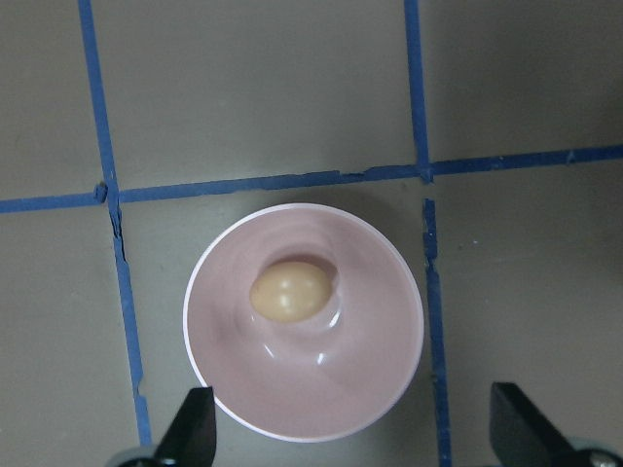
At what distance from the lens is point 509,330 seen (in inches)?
13.40

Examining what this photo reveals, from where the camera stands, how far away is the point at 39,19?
33.9 cm

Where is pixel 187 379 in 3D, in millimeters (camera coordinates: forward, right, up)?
(359, -101, -115)

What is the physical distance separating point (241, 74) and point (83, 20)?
126mm

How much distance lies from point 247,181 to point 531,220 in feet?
0.698

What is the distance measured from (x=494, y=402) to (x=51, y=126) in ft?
1.167

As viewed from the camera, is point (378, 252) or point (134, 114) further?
point (134, 114)

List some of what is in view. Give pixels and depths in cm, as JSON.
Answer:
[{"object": "egg", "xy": [289, 292], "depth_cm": 30.9}]

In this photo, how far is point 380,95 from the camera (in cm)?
33.0

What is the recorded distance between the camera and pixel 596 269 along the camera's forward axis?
0.333 meters

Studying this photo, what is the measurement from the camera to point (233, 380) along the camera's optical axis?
301 mm

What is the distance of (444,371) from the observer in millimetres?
346

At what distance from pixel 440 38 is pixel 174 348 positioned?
12.14 inches

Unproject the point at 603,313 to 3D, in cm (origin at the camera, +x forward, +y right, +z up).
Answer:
(33.5, 21.5, -5.9)

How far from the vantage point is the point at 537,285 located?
0.336m

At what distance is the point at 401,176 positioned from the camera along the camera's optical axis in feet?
1.098

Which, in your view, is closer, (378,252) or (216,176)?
(378,252)

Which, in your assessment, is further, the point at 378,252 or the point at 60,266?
the point at 60,266
